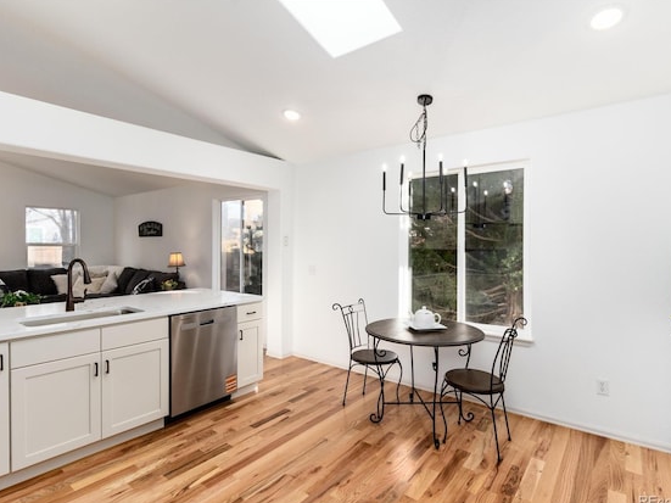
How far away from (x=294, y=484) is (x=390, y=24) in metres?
2.89

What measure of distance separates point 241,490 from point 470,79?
3.08 m

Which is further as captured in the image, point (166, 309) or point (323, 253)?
point (323, 253)

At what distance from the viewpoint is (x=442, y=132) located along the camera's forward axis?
11.4 ft

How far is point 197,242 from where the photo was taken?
19.7 feet

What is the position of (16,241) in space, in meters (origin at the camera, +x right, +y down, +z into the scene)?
(-5.62, -0.17, 6.49)

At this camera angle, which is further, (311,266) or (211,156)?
(311,266)

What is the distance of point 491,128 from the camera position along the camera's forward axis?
3.28m

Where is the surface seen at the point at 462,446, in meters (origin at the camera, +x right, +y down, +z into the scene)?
(0.88, 1.36, 2.64)

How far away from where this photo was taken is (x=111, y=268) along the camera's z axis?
22.4 ft

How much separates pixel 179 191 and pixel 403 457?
549 cm

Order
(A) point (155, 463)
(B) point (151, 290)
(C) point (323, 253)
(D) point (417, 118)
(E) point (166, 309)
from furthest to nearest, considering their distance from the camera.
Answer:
(B) point (151, 290)
(C) point (323, 253)
(D) point (417, 118)
(E) point (166, 309)
(A) point (155, 463)

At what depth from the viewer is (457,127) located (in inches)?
133

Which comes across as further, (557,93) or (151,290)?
(151,290)

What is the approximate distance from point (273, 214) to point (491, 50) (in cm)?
297

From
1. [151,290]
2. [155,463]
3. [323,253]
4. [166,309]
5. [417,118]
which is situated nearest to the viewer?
[155,463]

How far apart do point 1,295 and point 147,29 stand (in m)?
4.57

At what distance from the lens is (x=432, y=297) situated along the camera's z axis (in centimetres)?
375

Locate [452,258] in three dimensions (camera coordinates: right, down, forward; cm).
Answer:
(111, 7, 360)

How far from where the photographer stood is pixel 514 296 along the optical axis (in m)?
3.27

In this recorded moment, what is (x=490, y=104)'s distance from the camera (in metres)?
2.98

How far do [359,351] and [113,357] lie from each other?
1962 millimetres

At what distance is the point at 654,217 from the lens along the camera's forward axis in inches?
103
